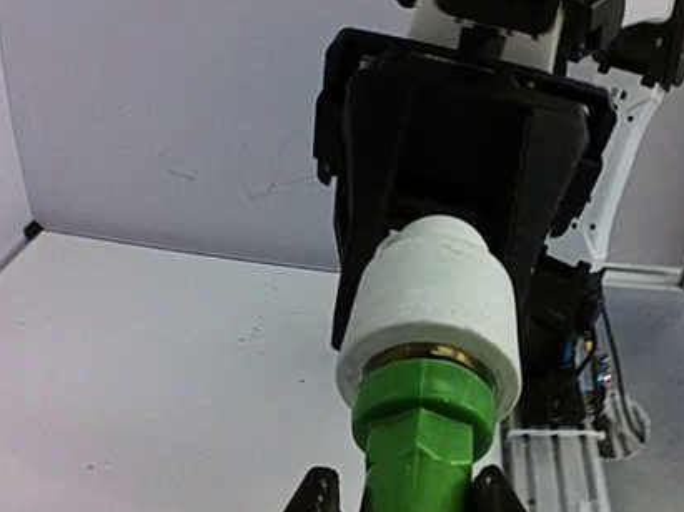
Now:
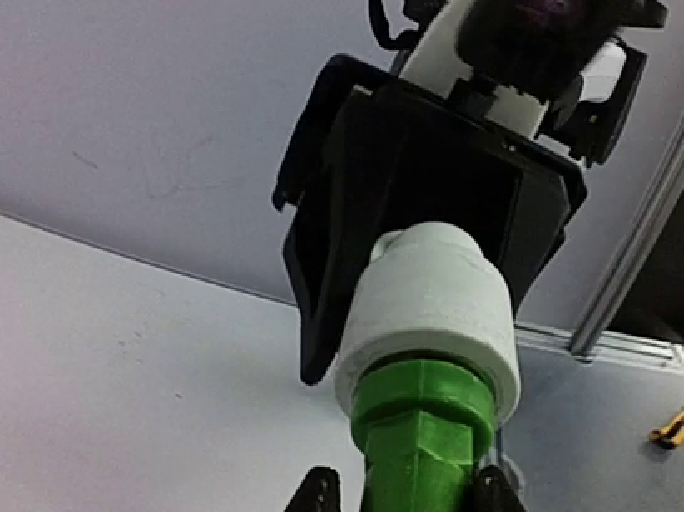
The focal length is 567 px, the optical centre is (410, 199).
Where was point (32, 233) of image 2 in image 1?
[141, 252]
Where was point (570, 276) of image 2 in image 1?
[670, 211]
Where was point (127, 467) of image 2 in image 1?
[258, 455]
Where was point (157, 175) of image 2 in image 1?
[252, 176]
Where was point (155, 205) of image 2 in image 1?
[256, 205]
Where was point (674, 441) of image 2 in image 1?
out of view
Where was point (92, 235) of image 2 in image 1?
[199, 244]
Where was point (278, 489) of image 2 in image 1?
hidden
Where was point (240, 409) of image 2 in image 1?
hidden
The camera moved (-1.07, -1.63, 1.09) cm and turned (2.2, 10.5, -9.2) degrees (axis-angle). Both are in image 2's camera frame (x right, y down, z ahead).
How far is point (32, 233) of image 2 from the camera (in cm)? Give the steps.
Match in image 1: (141, 252)
Lens distortion: too large to triangulate
Depth by eye ≈ 66.6 cm
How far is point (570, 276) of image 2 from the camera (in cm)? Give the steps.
Match in image 1: (670, 211)
Lens distortion: too large to triangulate
Depth by eye ≈ 77.7 cm
